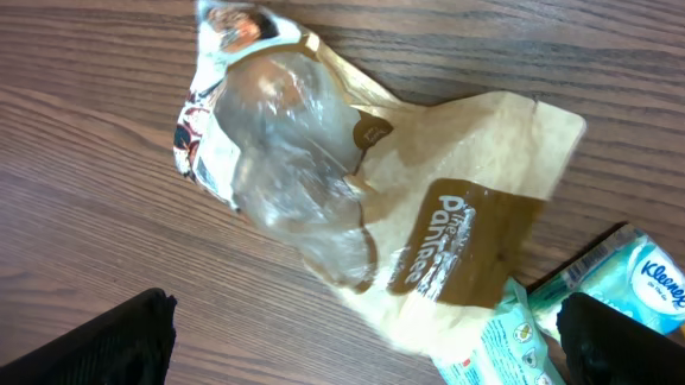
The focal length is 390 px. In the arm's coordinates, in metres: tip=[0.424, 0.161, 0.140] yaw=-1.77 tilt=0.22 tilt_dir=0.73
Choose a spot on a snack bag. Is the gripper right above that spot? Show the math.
Snack bag: pixel (401, 188)
Where the gripper would land: (410, 189)
Error right in the picture ~ -0.004 m
Error up in the picture ~ -0.001 m
Picture right, in the arm's axes = (cos(yaw), sin(yaw)) = (cos(-1.77), sin(-1.77)) = (-0.198, -0.980)
Picture up, in the arm's axes = (-sin(yaw), cos(yaw)) = (0.980, -0.198)
Move = error right * picture right + error up * picture up = -0.004 * (-0.198, -0.980) + (-0.001) * (0.980, -0.198) = (0.000, 0.004) m
Target = tip + move = (0.424, 0.161) + (0.000, 0.004) = (0.424, 0.165) m
Length of the move = sqrt(0.000**2 + 0.004**2) = 0.004 m
Lined up (within 0.02 m)? 0.004 < 0.02, so yes
